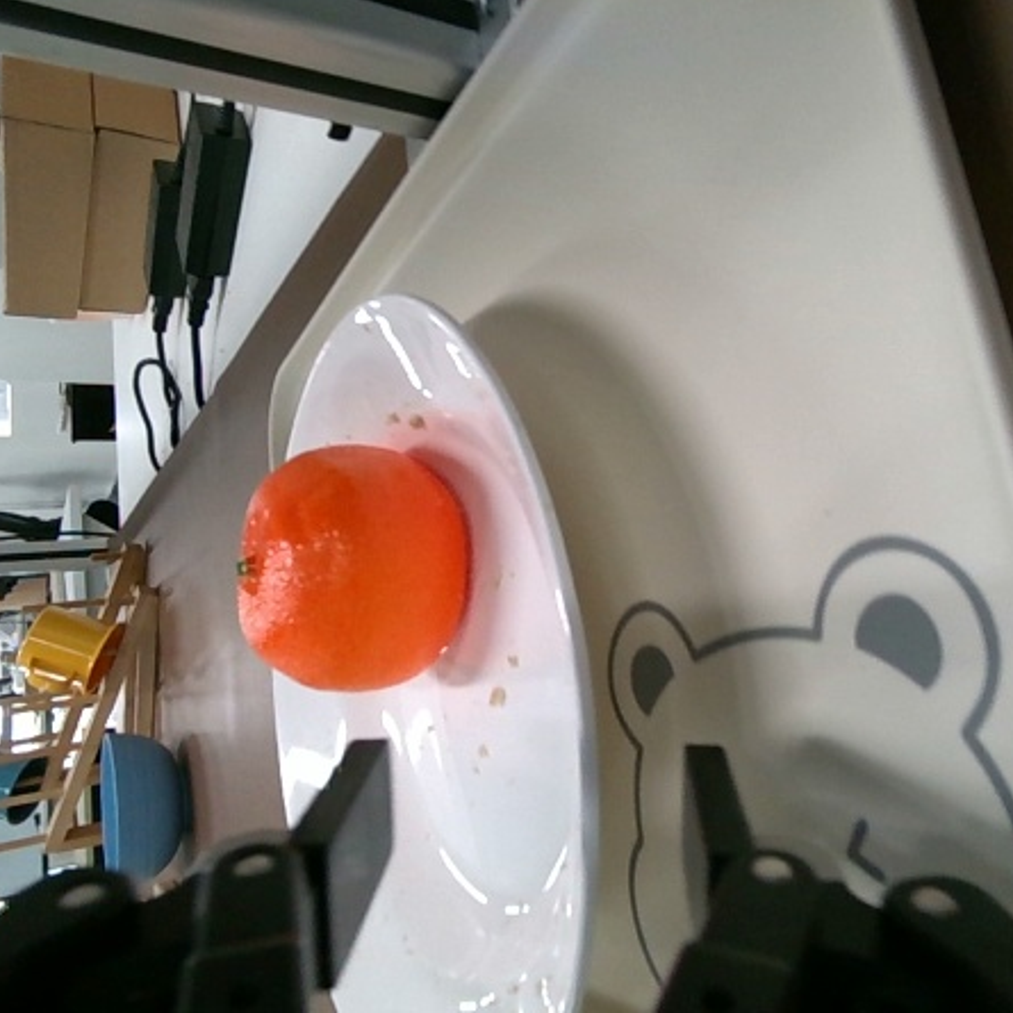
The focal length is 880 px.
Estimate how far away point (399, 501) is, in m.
0.252
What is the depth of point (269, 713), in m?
0.503
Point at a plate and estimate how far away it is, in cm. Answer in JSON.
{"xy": [479, 916], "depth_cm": 26.7}
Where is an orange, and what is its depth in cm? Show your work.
Position in the image: (356, 540)
Opposite edges: (346, 688), (362, 447)
Span in pixels = √((362 − 346)² + (688 − 447)²) = 242 px
True span ≈ 7.0 cm
Distance = focal length × true span / span in pixels = 880 × 7.0 / 242 = 25.5 cm
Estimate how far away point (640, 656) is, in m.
0.205
